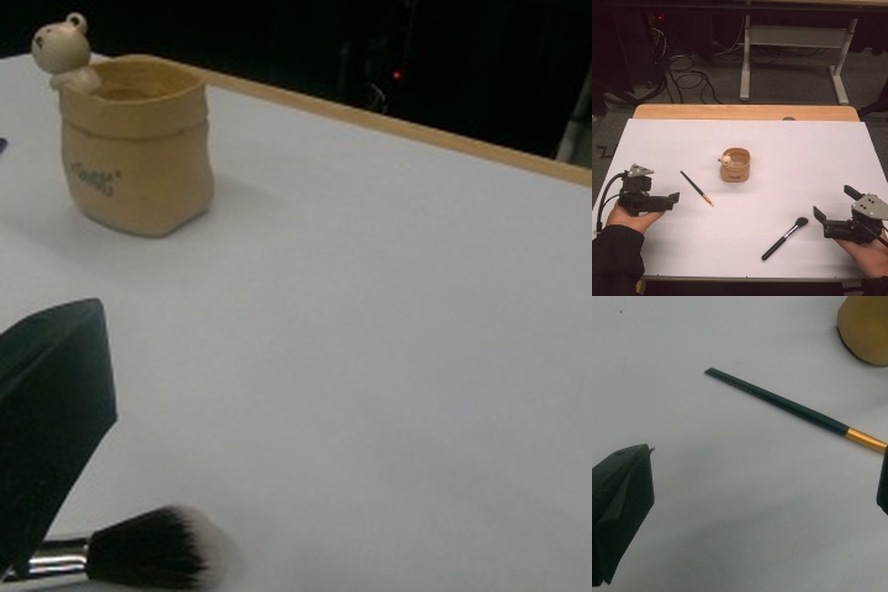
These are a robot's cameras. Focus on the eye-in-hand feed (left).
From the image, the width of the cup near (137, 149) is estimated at 8 centimetres.
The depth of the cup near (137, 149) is 27 centimetres.
